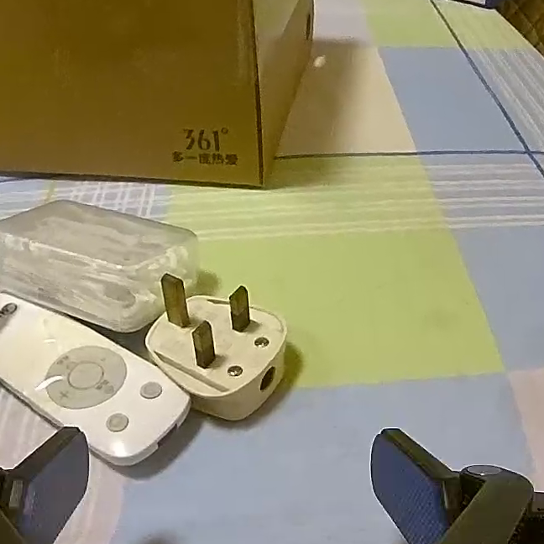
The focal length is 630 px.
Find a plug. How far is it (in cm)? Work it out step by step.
Position in the image: (220, 351)
Opposite edges: (149, 330), (283, 366)
Span in the image = sqrt((283 - 149)^2 + (366 - 330)^2) = 139 px
True span ≈ 5.3 cm
Depth = focal length * true span / span in the image = 630 * 5.3 / 139 = 24.0 cm
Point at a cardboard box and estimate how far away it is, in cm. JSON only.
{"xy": [127, 39], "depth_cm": 29.6}
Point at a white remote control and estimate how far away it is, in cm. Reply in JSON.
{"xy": [70, 374], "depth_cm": 23.4}
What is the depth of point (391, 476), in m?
0.118
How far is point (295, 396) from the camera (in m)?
0.238
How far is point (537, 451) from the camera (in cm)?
20.6
